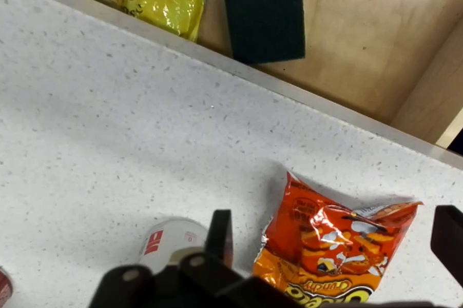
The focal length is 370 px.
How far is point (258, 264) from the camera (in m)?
0.274
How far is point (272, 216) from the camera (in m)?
0.269
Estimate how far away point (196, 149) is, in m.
0.258
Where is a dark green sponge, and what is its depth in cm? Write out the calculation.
Position in the image: (266, 21)
Edge pixels: (229, 32), (304, 32)
Size in pixels = 304 - 229 = 75 px
Real size ≈ 6.9 cm
Depth = focal length × real size / size in pixels = 370 × 6.9 / 75 = 34.0 cm
